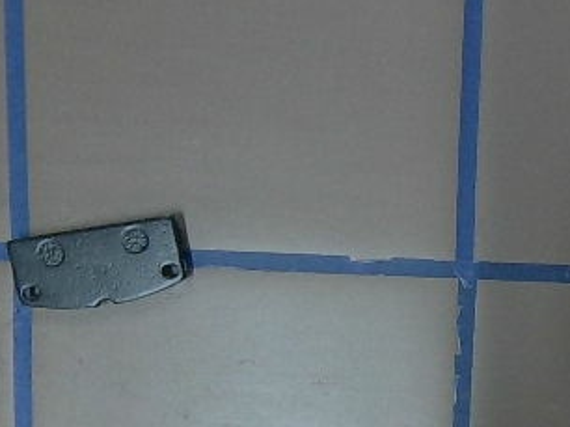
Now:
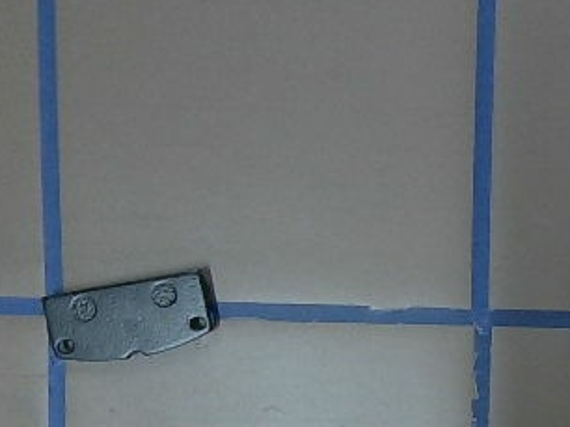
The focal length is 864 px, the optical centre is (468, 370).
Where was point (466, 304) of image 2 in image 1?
[450, 256]
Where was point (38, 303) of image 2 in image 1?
[3, 247]
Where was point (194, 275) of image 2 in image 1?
[167, 220]
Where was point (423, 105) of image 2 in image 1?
[408, 46]
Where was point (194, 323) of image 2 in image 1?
[166, 271]
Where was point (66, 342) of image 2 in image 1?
[32, 288]
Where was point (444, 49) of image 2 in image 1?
out of view
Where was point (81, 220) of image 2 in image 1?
[48, 161]
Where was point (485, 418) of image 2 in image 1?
[468, 375]
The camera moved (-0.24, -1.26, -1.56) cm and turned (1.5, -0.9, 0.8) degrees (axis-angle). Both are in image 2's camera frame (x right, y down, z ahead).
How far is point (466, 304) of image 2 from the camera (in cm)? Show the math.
Same point in image 1: (450, 256)
Lens distortion: small
Without the rotation = (450, 256) rotated by (-1.5, 0.9, -0.8) degrees = (462, 279)
Disparity in y = 279 - 304 = -25 px
Pixels from centre = 279 - 370 = -91 px
Depth = (focal length * move down - pixels from centre * move ahead) / disparity = (864 * (-1.26) - (-91) * (-1.56)) / (-25) = (-1088.64 - 141.96) / (-25) = -1230.6 / (-25) = 49.2 cm
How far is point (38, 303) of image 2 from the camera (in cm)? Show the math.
Same point in image 1: (3, 247)
Lens distortion: small
Without the rotation = (3, 247) rotated by (-1.5, 0.9, -0.8) degrees = (20, 277)
Disparity in y = 277 - 303 = -26 px
Pixels from centre = 277 - 370 = -93 px
Depth = (focal length * move down - pixels from centre * move ahead) / disparity = (864 * (-1.26) - (-93) * (-1.56)) / (-26) = (-1088.64 - 145.08) / (-26) = -1233.72 / (-26) = 47.5 cm
